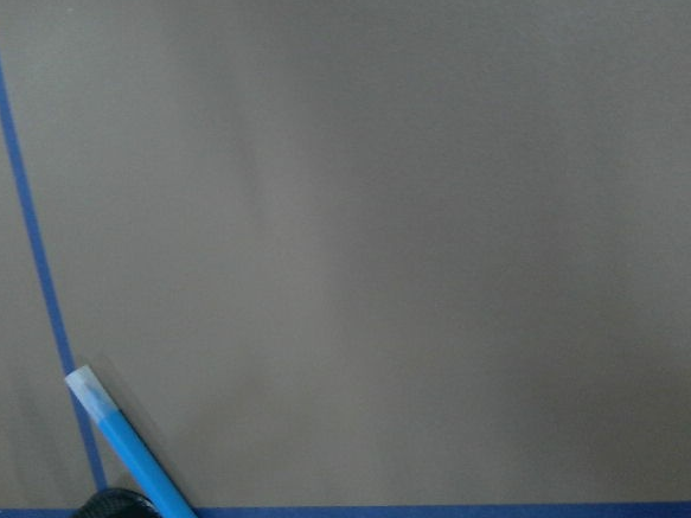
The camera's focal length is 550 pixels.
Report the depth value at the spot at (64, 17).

314 mm

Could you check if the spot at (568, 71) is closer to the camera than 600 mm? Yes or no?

Yes

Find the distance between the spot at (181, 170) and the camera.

307 mm

